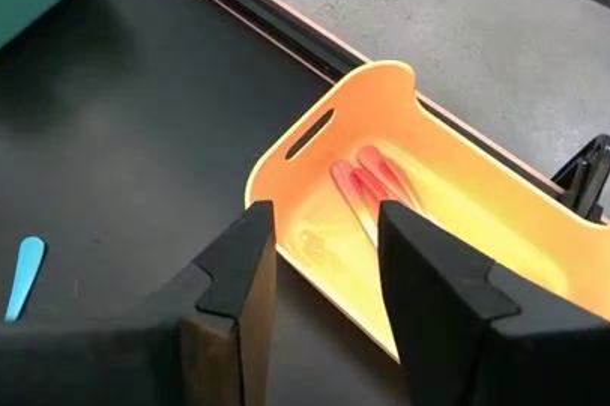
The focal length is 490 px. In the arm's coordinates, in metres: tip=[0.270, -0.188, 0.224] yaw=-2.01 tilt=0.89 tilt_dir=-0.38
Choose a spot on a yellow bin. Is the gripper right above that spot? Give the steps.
Yellow bin: pixel (603, 265)
Going straight down, the gripper lands at: (319, 362)
Gap right in the image: about 0.163 m
Gap up in the image: about 0.044 m
Image right, in the arm's axes = (cos(yaw), sin(yaw)) = (cos(-2.01), sin(-2.01)) = (-0.425, -0.905)
Image up, in the arm's axes = (-sin(yaw), cos(yaw)) = (0.905, -0.425)
Move = gap right * image right + gap up * image up = 0.163 * (-0.425, -0.905) + 0.044 * (0.905, -0.425) = (-0.029, -0.166) m
New position = tip + move = (0.270, -0.188) + (-0.029, -0.166) = (0.241, -0.354) m
Distance to move = sqrt((-0.029)^2 + (-0.166)^2) = 0.169 m
Lined up (within 0.02 m)? 0.169 >= 0.02, so no
